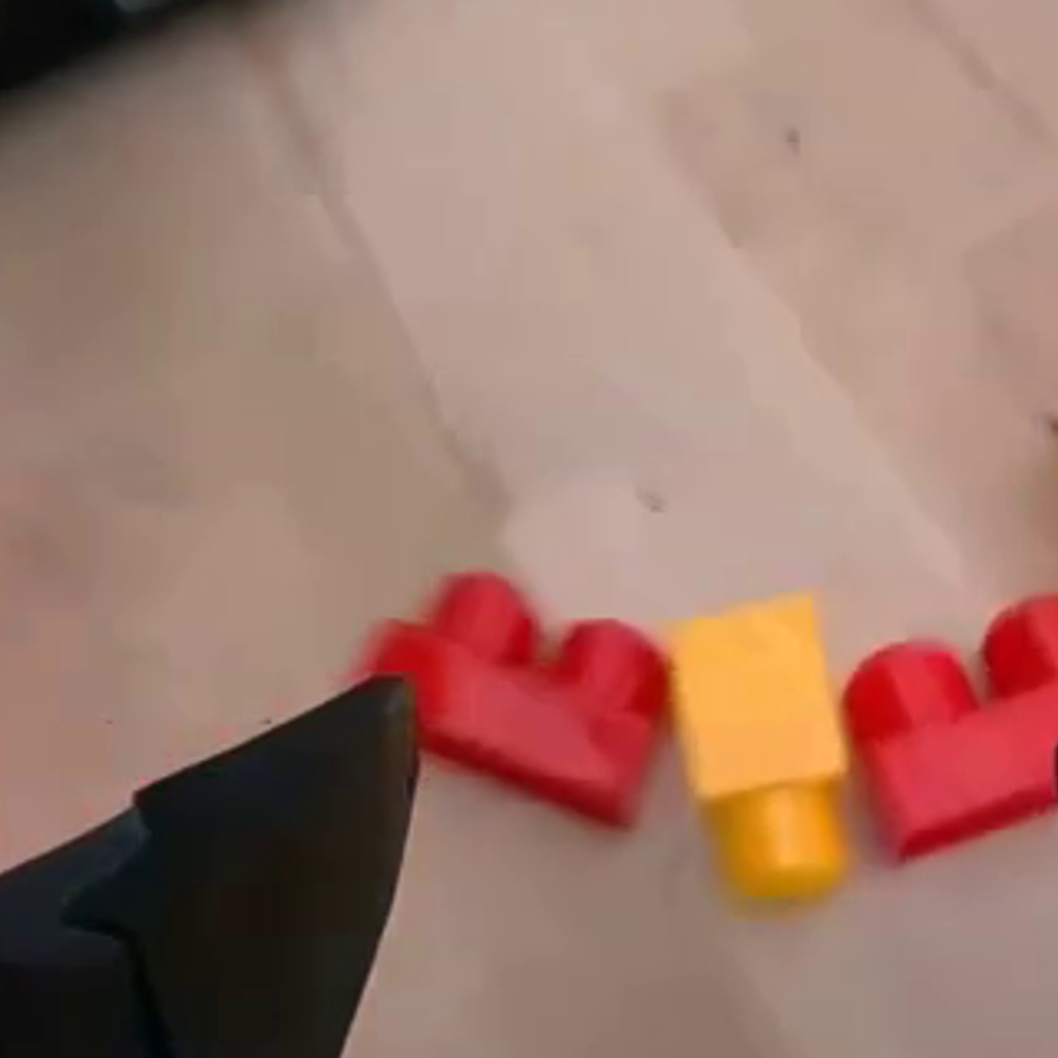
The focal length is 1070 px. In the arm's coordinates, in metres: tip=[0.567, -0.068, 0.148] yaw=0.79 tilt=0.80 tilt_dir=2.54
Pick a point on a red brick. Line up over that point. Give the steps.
Red brick: pixel (520, 692)
Spot straight below the gripper: (804, 872)
Offset right in the image ≈ -0.065 m
Offset up in the image ≈ 0.041 m
Image right, in the arm's axes = (cos(yaw), sin(yaw)) = (cos(0.79), sin(0.79)) = (0.704, 0.710)
Image up, in the arm's axes = (-sin(yaw), cos(yaw)) = (-0.710, 0.704)
Move = offset right × image right + offset up × image up = -0.065 × (0.704, 0.710) + 0.041 × (-0.710, 0.704) = (-0.075, -0.017) m
Target = tip + move = (0.567, -0.068) + (-0.075, -0.017) = (0.492, -0.085) m
Distance to move = √((-0.075)² + (-0.017)²) = 0.077 m
Lined up already (within 0.02 m)? 0.077 ≥ 0.02, so no
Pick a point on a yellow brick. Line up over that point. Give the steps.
Yellow brick: pixel (755, 735)
Spot straight below the gripper: (804, 872)
Offset right in the image ≈ -0.009 m
Offset up in the image ≈ 0.028 m
Image right, in the arm's axes = (cos(yaw), sin(yaw)) = (cos(0.79), sin(0.79)) = (0.704, 0.710)
Image up, in the arm's axes = (-sin(yaw), cos(yaw)) = (-0.710, 0.704)
Move = offset right × image right + offset up × image up = -0.009 × (0.704, 0.710) + 0.028 × (-0.710, 0.704) = (-0.026, 0.013) m
Target = tip + move = (0.567, -0.068) + (-0.026, 0.013) = (0.541, -0.055) m
Distance to move = √((-0.026)² + 0.013²) = 0.029 m
Lined up already (within 0.02 m)? 0.029 ≥ 0.02, so no
